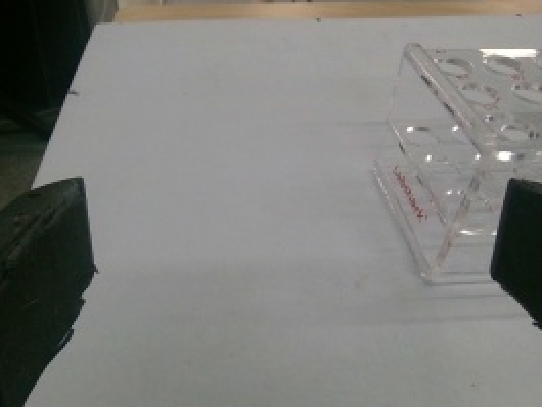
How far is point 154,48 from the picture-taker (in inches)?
13.92

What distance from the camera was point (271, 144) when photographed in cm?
26.6

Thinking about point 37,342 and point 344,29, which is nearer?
point 37,342

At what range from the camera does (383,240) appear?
0.705 ft

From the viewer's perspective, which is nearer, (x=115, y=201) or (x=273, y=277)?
(x=273, y=277)

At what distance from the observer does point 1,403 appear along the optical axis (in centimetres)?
6.2

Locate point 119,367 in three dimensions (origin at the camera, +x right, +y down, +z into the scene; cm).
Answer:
(-5.5, 6.0, 16.1)

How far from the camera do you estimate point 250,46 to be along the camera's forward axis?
1.191 ft

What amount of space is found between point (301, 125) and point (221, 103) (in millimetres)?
57

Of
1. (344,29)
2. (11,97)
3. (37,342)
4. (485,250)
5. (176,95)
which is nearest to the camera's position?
(37,342)

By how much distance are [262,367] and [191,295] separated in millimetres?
42

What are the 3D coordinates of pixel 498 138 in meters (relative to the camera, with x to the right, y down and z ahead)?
(0.078, -0.023, 0.156)

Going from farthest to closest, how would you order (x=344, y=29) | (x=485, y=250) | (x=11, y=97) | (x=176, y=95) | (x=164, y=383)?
(x=11, y=97) → (x=344, y=29) → (x=176, y=95) → (x=485, y=250) → (x=164, y=383)

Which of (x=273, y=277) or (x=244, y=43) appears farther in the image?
(x=244, y=43)

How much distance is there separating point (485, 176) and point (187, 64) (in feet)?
0.786

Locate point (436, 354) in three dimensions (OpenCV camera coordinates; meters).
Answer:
(0.063, 0.058, 0.174)

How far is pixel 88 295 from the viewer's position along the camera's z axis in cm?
18.2

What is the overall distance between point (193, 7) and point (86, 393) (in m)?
0.435

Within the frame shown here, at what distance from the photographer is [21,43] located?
3.950 ft

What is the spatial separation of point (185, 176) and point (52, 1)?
124.6cm

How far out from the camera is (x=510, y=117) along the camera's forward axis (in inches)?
6.63

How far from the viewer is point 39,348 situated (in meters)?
0.071

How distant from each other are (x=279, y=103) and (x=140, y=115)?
93 millimetres
